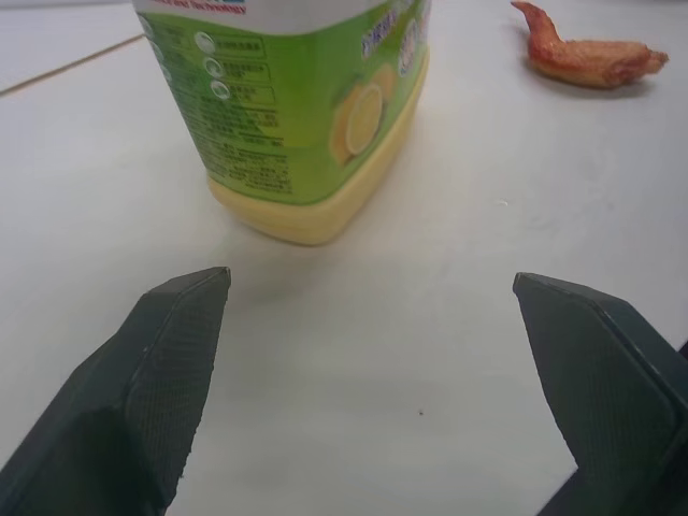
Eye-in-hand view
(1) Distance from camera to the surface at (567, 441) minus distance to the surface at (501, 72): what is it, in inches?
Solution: -8.1 inches.
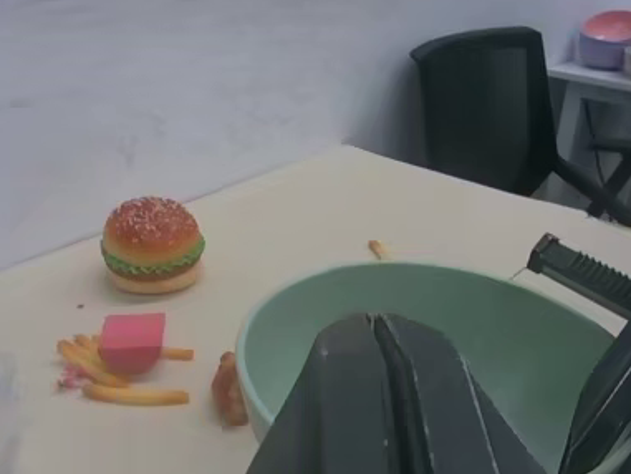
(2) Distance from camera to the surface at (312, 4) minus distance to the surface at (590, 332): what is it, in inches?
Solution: 25.8 inches.
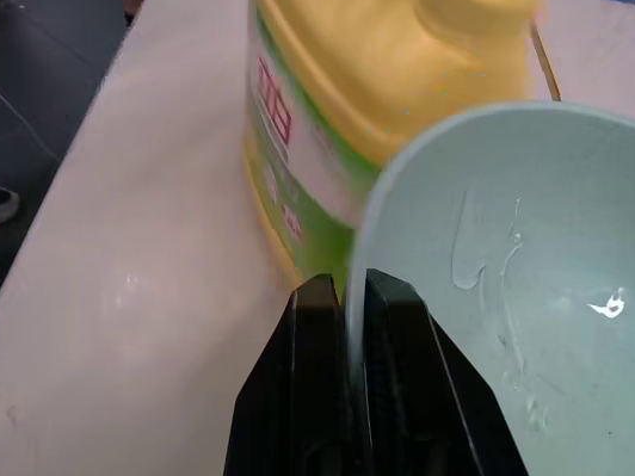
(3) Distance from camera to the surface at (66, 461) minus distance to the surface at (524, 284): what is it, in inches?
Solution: 1.6 inches.
